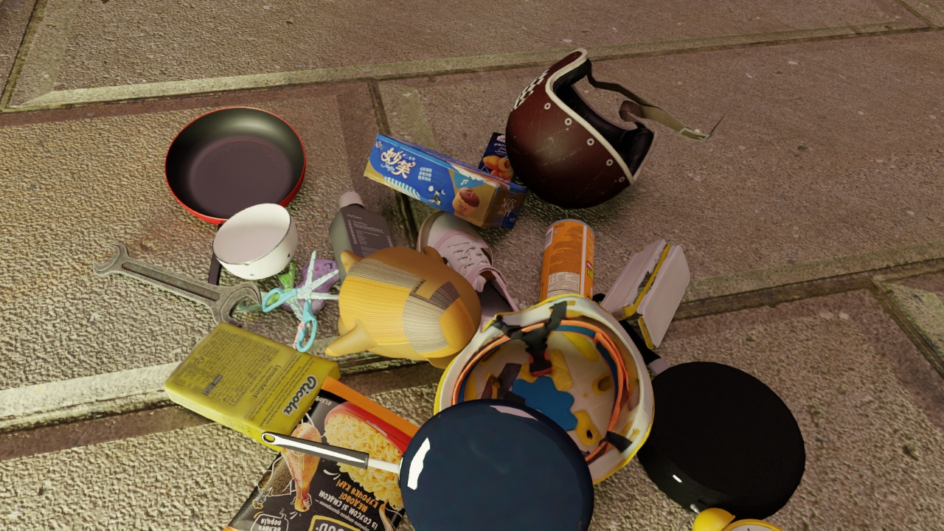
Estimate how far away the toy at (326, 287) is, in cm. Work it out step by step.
Edge pixels: (327, 258), (300, 312)
Actual size across the line of sight ~ 8.4 cm
Size in pixels = sqrt((327 - 300)**2 + (312 - 258)**2) = 60 px
Focal length ~ 680 px
Distance from the camera = focal length * actual size / size in pixels = 680 * 8.4 / 60 = 95.2 cm
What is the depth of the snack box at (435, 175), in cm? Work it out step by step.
Edge pixels: (369, 154), (518, 215)
Actual size across the line of sight ~ 24.4 cm
Size in pixels = sqrt((518 - 369)**2 + (215 - 154)**2) = 161 px
Distance from the camera = focal length * actual size / size in pixels = 680 * 24.4 / 161 = 103.1 cm
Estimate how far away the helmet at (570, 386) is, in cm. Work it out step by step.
Edge pixels: (455, 357), (645, 442)
Actual size across the line of sight ~ 24.0 cm
Size in pixels = sqrt((645 - 455)**2 + (442 - 357)**2) = 208 px
Distance from the camera = focal length * actual size / size in pixels = 680 * 24.0 / 208 = 78.5 cm
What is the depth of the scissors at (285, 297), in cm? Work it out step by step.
Edge pixels: (338, 268), (294, 342)
Actual size across the line of sight ~ 11.6 cm
Size in pixels = sqrt((338 - 294)**2 + (342 - 268)**2) = 86 px
Distance from the camera = focal length * actual size / size in pixels = 680 * 11.6 / 86 = 91.7 cm
